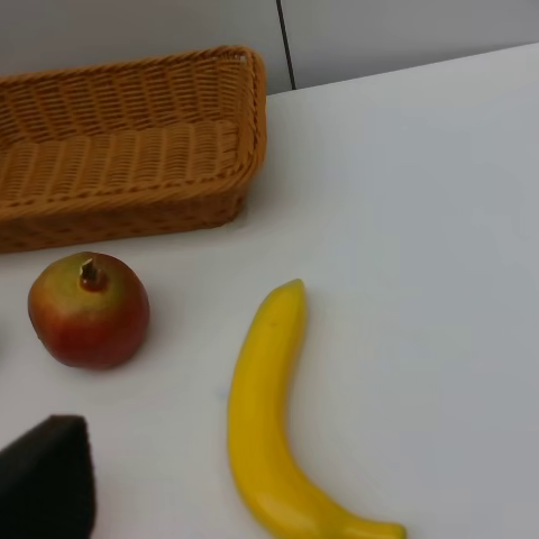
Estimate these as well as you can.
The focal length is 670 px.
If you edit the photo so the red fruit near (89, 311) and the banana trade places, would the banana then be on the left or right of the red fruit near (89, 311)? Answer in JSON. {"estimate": "left"}
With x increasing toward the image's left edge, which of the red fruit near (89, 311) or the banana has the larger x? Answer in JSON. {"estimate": "the red fruit"}
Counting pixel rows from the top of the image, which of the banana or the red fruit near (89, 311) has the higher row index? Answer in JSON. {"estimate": "the banana"}
